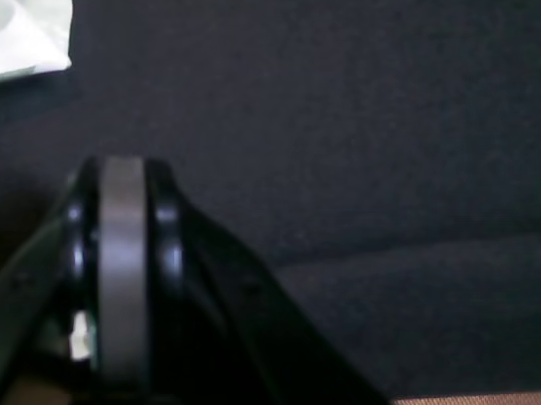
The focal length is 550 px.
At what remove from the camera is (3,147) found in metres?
0.166

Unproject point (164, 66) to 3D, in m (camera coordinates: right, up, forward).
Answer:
(-0.033, 0.043, 0.171)

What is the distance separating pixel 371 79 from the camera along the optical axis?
0.598 ft

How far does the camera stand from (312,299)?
0.191 metres

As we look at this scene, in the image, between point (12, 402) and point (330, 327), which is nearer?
point (12, 402)

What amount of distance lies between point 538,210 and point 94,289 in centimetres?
15.5

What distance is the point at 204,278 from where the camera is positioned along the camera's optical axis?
0.285 ft

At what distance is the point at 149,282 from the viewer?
0.297 ft

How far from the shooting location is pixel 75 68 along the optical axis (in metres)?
0.167

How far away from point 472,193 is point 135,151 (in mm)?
107

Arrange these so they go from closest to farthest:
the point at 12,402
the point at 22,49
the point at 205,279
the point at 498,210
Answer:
the point at 12,402, the point at 205,279, the point at 22,49, the point at 498,210

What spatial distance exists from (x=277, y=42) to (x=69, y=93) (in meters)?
0.066

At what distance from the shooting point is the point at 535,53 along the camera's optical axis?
0.620 ft

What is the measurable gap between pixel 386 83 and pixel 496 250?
65 millimetres

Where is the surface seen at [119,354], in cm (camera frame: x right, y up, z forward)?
(-2.5, -2.6, 8.8)

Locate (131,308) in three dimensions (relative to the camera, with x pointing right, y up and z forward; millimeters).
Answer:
(-23, -18, 88)

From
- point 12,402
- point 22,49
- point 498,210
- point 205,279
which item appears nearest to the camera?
point 12,402

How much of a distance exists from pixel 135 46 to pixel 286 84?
48 millimetres

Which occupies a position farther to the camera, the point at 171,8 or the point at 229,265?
the point at 171,8

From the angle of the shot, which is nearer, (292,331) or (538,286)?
(292,331)

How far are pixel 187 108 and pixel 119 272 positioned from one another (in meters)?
0.096

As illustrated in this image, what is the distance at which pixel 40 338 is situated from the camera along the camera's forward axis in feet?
0.227

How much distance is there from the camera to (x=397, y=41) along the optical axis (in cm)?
18.2
